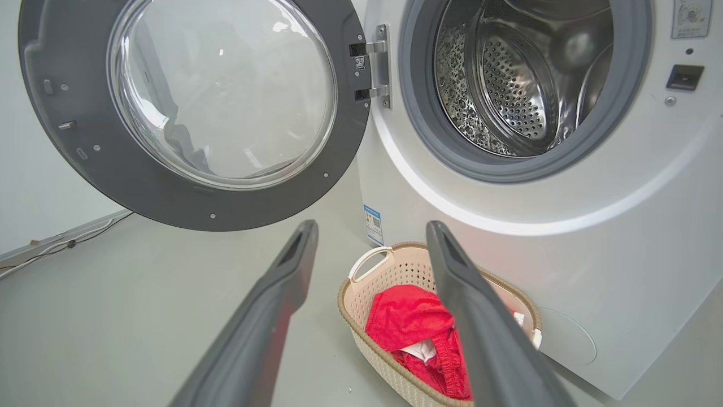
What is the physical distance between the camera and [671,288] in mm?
288

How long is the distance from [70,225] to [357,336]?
3.804ft

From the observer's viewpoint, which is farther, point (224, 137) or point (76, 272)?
point (76, 272)

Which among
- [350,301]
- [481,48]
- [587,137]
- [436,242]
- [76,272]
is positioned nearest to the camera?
[436,242]

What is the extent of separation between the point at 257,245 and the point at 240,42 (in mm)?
611

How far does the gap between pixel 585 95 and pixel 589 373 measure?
0.523 m

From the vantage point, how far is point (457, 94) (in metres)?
0.694

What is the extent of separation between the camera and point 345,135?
1.621ft

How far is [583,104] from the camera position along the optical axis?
0.561m

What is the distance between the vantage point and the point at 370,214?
69.1 centimetres

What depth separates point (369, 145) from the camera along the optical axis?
0.584m

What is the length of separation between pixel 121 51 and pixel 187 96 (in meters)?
0.078

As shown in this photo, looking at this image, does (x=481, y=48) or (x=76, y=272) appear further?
(x=76, y=272)

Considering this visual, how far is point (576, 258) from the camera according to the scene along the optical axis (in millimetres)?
356

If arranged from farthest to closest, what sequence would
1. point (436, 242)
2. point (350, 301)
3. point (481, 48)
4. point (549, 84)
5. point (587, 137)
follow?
1. point (481, 48)
2. point (549, 84)
3. point (350, 301)
4. point (587, 137)
5. point (436, 242)

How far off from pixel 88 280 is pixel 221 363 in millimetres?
1061

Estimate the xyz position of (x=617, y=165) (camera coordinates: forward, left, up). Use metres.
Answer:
(0.298, -0.283, 0.063)

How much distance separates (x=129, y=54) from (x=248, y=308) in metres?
0.397

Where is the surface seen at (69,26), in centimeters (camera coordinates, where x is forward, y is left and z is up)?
(27.9, 31.9, 21.3)

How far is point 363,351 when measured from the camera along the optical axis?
18.12 inches

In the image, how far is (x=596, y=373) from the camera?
40.3 cm

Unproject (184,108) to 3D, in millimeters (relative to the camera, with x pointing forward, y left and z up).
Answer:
(349, 226, 146)

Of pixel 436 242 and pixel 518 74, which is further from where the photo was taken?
pixel 518 74
